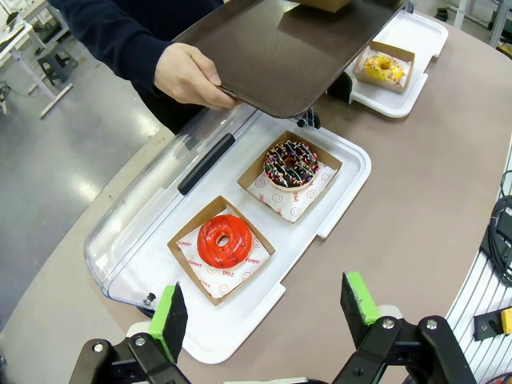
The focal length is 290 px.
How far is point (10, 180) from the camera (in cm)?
210.5
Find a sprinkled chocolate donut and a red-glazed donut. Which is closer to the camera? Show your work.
Sprinkled chocolate donut: at (290, 166), depth ≈ 49.6 cm
Red-glazed donut: at (222, 256), depth ≈ 44.9 cm
Depths: 44.9 < 49.6
Closer to the camera: red-glazed donut
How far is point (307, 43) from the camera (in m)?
0.403
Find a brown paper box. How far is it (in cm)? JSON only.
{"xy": [219, 204], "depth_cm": 49.9}
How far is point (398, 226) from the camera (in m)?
0.455
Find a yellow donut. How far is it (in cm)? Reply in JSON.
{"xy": [382, 67], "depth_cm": 57.6}
